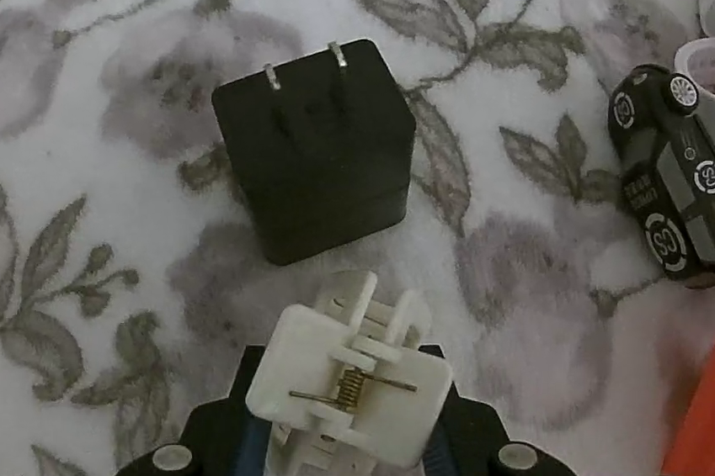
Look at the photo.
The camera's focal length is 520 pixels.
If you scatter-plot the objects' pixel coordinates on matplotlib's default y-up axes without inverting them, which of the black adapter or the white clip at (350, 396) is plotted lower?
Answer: The black adapter
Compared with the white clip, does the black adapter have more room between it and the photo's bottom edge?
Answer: Yes
